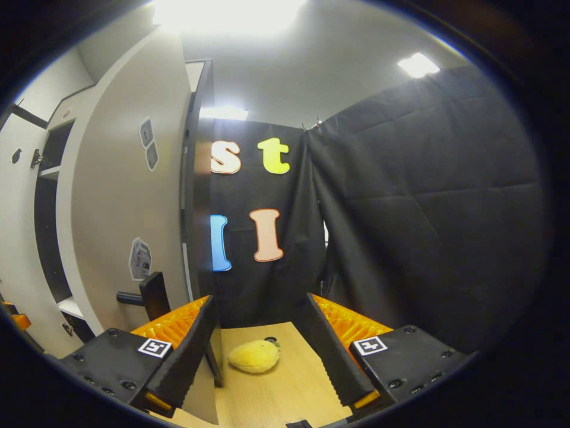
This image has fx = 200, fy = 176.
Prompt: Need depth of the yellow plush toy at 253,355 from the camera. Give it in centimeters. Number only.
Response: 45.3

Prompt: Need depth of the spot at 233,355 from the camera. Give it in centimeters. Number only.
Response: 44.6

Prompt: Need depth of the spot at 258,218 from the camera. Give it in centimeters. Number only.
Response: 95.7

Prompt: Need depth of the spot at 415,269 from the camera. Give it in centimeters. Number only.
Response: 55.4

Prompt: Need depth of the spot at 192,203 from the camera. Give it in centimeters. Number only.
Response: 26.9

